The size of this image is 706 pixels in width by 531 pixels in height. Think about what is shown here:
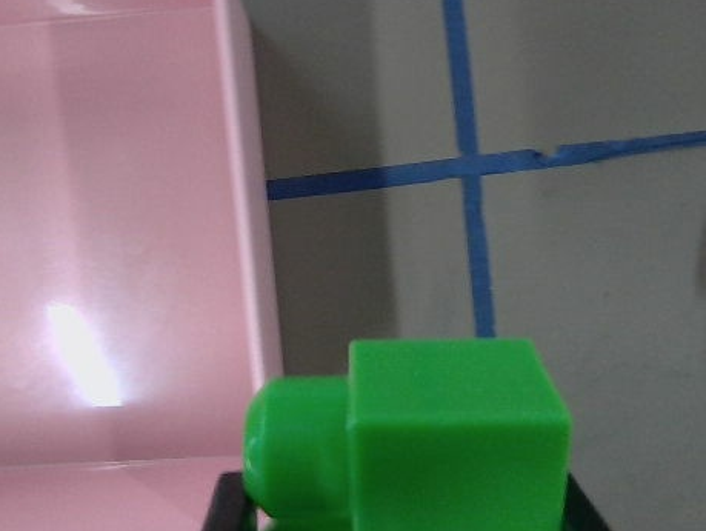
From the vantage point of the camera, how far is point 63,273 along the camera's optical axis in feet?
1.17

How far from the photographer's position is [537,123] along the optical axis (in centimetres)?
34.3

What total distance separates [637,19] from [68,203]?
0.945 feet

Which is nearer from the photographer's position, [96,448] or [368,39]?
[368,39]

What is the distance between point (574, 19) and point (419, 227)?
4.80 inches

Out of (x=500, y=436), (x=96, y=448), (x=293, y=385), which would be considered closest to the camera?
(x=500, y=436)

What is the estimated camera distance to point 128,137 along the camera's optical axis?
34.8 centimetres

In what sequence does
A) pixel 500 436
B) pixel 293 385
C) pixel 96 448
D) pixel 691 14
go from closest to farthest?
1. pixel 500 436
2. pixel 293 385
3. pixel 691 14
4. pixel 96 448

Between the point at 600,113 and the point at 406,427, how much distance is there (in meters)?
0.27

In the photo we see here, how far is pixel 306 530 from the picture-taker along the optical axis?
5.40 inches

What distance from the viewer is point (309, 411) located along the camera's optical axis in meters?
0.14

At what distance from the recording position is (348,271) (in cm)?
35.3

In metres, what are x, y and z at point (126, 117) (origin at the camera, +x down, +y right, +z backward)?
(-0.072, -0.110, -0.346)

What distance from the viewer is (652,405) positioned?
0.36m

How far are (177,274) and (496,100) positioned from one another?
0.580 feet

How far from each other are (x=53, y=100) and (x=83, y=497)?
19.1 centimetres

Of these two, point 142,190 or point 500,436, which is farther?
point 142,190

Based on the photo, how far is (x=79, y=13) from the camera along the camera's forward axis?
337 mm

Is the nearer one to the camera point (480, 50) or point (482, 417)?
point (482, 417)

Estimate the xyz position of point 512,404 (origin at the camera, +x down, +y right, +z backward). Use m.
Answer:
(0.024, 0.027, -0.123)

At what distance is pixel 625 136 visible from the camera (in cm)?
34.2

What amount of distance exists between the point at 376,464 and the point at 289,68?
25.8 cm

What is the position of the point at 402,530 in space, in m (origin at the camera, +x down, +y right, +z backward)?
(0.046, 0.009, -0.126)
